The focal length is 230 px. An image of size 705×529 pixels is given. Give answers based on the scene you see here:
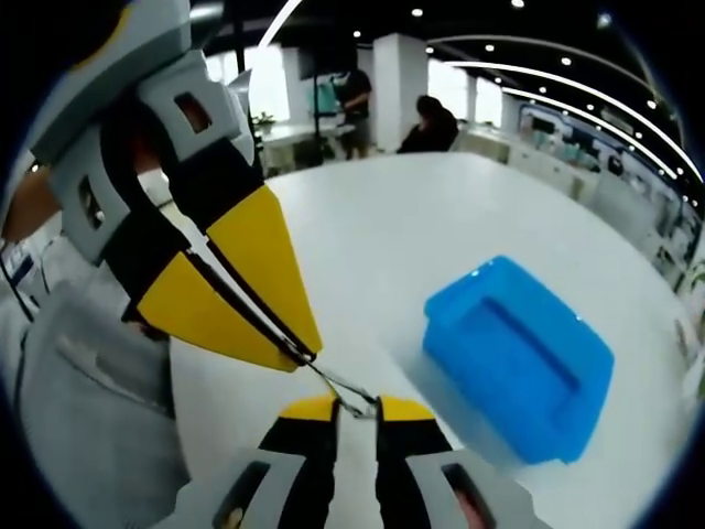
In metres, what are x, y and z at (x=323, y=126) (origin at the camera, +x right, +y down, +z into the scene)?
(-0.300, -1.454, 1.820)

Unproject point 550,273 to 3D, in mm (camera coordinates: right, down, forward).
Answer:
(295, -12, 264)

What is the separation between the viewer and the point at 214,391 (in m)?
0.165

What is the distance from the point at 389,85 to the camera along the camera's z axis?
2.634 meters

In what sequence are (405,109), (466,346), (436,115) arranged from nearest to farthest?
(466,346) → (436,115) → (405,109)

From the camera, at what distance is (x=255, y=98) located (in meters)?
2.653

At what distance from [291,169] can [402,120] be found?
200.7cm

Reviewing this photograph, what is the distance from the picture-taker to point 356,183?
515 mm

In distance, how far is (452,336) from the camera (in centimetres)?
15.1

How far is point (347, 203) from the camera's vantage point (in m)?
0.429

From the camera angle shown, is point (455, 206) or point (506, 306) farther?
point (455, 206)

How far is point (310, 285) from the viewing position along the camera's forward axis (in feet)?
0.862

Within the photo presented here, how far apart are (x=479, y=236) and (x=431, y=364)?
24.8 cm

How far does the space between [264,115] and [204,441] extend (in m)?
3.090

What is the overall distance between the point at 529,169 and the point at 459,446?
8.743 ft

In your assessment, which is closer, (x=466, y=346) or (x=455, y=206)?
(x=466, y=346)

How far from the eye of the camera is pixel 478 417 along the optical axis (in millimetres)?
144

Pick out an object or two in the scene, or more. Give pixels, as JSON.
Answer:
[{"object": "tweezers", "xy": [336, 382]}]
